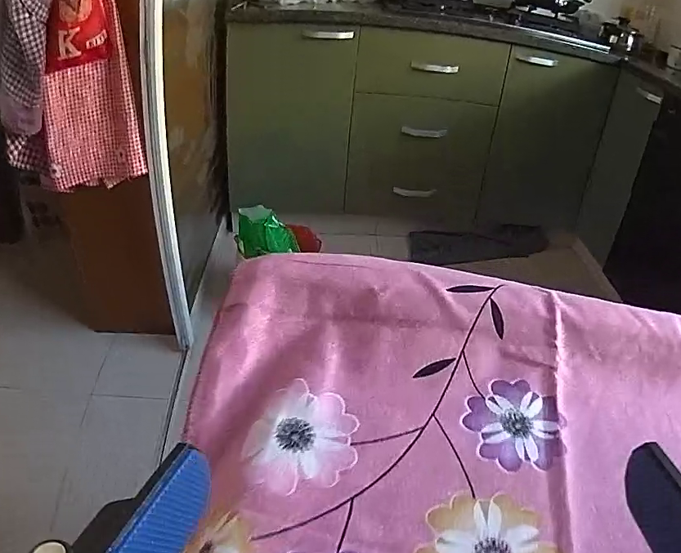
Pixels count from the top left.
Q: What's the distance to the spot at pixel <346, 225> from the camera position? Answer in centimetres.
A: The depth of the spot at pixel <346, 225> is 177.3 cm.
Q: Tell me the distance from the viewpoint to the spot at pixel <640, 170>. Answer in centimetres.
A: Seen from the camera, the spot at pixel <640, 170> lies at a depth of 131.5 cm.
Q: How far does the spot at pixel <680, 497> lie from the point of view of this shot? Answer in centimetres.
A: The camera is separated from the spot at pixel <680, 497> by 7.2 cm.
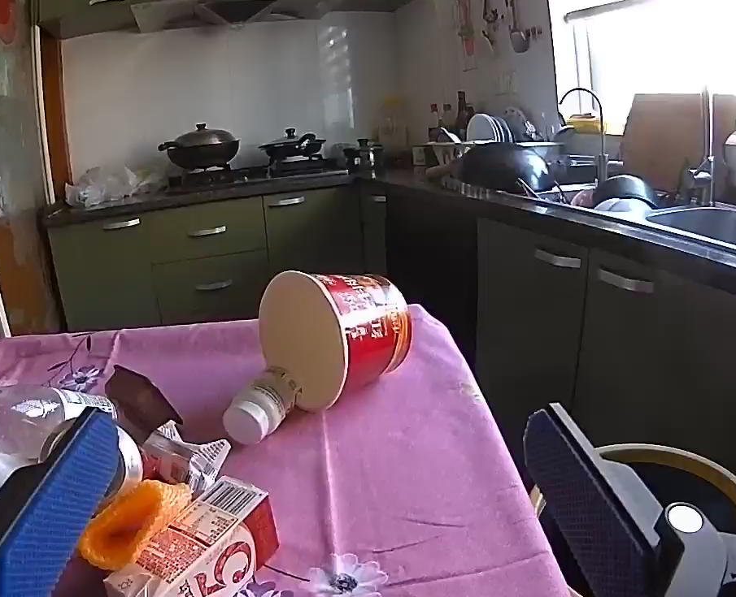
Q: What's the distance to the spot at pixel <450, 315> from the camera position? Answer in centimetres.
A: The depth of the spot at pixel <450, 315> is 144.8 cm.
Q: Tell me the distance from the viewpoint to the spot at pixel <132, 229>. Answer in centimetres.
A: Seen from the camera, the spot at pixel <132, 229> lies at a depth of 174.7 cm.
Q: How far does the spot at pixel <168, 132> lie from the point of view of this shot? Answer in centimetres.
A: The camera is separated from the spot at pixel <168, 132> by 213.4 cm.
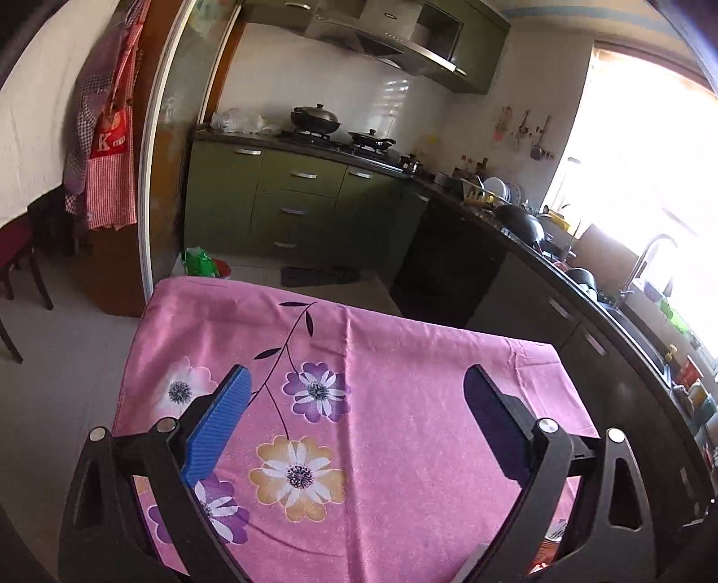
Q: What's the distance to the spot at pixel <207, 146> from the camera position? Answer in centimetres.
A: The depth of the spot at pixel <207, 146> is 111.8 cm.
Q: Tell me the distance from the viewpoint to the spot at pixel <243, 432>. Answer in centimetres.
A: Seen from the camera, the spot at pixel <243, 432> lies at a depth of 18.6 cm.
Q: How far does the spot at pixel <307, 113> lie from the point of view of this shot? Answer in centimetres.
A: The camera is separated from the spot at pixel <307, 113> by 134.1 cm.
